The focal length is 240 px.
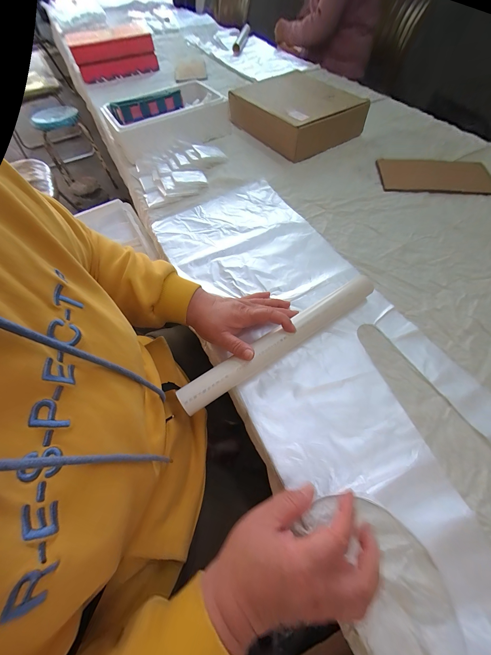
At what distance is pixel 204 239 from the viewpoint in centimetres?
53.1

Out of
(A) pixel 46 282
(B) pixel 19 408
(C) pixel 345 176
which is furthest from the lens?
(C) pixel 345 176

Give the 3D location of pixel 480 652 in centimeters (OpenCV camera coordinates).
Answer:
(21.6, 29.9, 22.6)

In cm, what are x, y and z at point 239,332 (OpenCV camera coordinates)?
(-0.9, 0.7, 36.9)

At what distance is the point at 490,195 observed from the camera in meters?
0.539

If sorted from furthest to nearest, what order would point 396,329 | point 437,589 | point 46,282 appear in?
point 396,329 → point 437,589 → point 46,282

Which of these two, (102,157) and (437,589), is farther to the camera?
(102,157)

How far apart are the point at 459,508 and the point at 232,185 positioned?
711 millimetres

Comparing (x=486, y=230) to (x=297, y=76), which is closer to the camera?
(x=486, y=230)

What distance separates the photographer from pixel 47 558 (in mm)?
137

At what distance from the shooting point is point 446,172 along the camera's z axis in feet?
1.905

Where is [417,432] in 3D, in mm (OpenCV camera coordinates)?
(227, 139, 322)

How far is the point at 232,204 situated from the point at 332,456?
0.546 metres

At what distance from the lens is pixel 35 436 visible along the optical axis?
0.161 metres

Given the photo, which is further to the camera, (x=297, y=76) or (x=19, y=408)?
(x=297, y=76)

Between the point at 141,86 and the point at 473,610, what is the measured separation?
5.470ft

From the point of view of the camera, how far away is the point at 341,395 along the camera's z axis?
35.1 cm

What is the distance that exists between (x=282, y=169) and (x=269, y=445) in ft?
2.140

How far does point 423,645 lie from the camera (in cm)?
23.1

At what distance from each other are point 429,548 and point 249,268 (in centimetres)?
45.8

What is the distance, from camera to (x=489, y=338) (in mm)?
387

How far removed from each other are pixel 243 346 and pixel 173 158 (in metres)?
0.594

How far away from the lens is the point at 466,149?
2.038ft
